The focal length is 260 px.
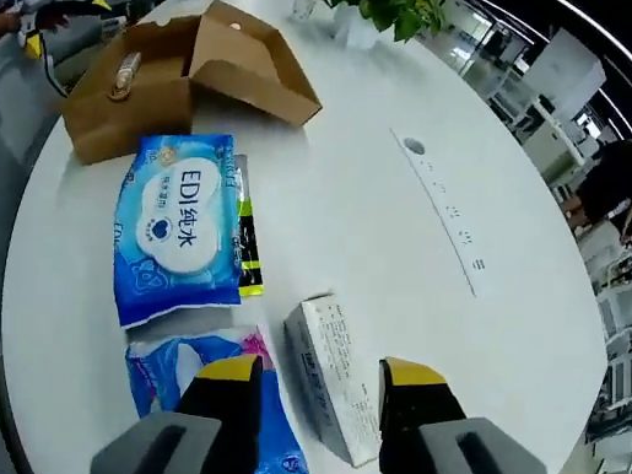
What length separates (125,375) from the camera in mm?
147

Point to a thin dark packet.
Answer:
[243, 243]

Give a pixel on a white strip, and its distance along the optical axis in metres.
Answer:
(444, 209), 0.334 metres

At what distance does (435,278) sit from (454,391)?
0.13 m

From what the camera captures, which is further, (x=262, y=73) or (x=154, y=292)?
(x=262, y=73)

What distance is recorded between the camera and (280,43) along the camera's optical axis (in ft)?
1.24

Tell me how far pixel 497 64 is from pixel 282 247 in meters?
6.16

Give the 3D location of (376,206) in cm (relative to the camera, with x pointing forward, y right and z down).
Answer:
(29.8, 7.1, -3.5)

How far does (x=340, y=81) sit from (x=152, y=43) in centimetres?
38.1

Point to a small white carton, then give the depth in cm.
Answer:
(333, 375), 14.0 cm

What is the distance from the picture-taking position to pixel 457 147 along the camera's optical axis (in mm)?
441

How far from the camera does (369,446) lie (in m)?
0.12

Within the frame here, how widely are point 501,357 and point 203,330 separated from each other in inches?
13.54

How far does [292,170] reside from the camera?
290 mm

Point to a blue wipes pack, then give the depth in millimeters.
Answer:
(176, 241), 183 millimeters

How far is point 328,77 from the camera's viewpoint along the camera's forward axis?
43.1 cm

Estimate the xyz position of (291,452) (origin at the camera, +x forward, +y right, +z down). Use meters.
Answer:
(0.119, -0.016, 0.133)

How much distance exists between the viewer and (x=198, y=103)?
30.7 cm

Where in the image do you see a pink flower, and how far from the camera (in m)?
[258,346], 0.161 m

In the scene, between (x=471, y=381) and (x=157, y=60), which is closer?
(x=471, y=381)

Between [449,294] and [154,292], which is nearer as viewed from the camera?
[154,292]

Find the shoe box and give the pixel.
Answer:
[179,75]

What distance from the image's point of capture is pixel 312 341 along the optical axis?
0.15m
